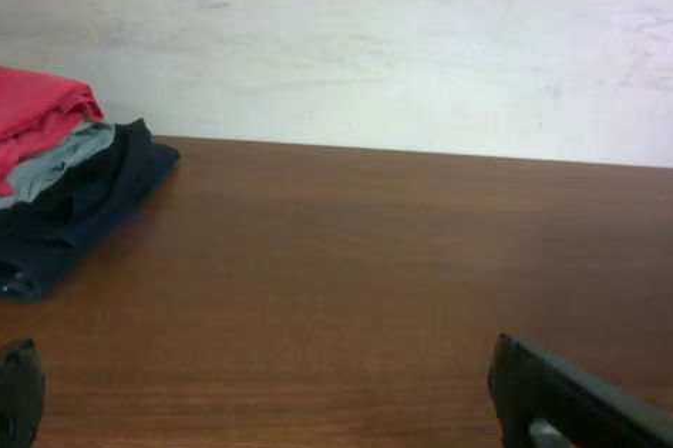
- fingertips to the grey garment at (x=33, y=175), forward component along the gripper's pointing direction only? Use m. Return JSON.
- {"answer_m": 0.292}
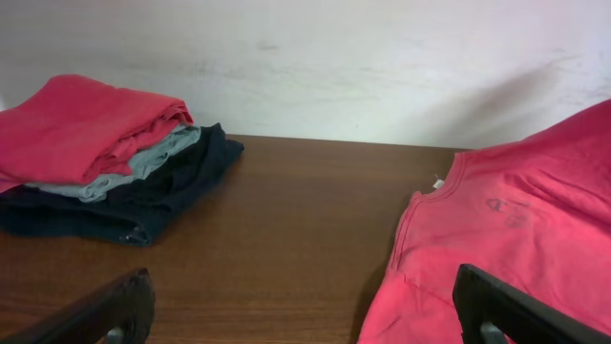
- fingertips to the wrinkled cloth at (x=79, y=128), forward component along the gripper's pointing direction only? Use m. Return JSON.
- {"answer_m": 0.271}
